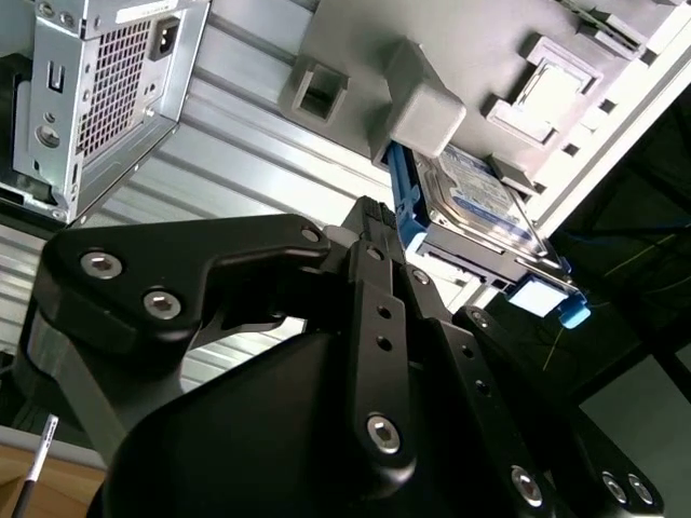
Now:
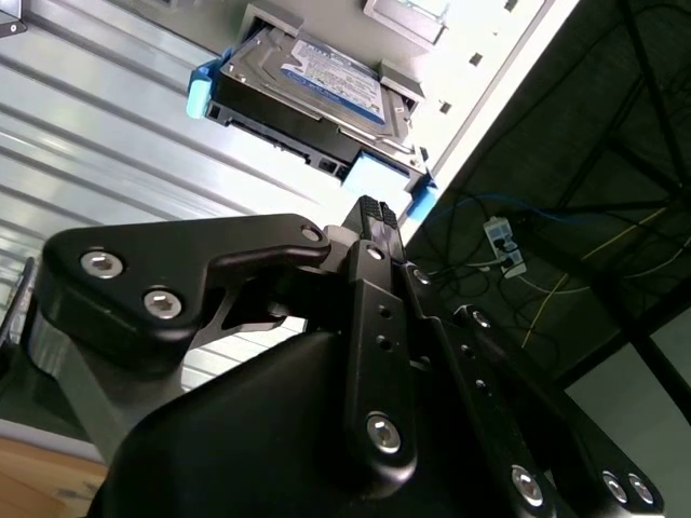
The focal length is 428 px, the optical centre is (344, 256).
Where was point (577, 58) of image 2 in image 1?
hidden
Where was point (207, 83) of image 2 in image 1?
[425, 233]
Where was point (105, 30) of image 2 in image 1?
[247, 127]
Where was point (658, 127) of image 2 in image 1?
[681, 152]
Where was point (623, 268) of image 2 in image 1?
[644, 284]
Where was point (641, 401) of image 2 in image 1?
[662, 414]
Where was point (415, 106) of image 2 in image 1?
[527, 198]
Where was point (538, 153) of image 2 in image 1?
hidden
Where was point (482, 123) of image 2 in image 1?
[572, 202]
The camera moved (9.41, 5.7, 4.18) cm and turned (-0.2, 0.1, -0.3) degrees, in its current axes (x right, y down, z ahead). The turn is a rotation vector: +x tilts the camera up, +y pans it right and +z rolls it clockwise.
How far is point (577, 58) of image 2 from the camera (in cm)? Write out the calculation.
Same point in image 1: hidden, so can't triangulate
Estimated depth ≈ 105.2 cm
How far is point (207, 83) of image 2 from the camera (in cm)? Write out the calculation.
Same point in image 1: (425, 233)
Lens distortion: small
Without the rotation = (425, 233) rotated by (0.2, -0.1, 0.3) degrees = (424, 232)
Parallax in x = 424 - 207 = 217 px
Pixels from centre = 424 - 344 = 80 px
Depth = (focal length * move right - pixels from centre * move ahead) / parallax = (428 * 9.41 - 80 * 4.18) / 217 = (4027.48 - 334.4) / 217 = 3693.08 / 217 = 17.0 cm
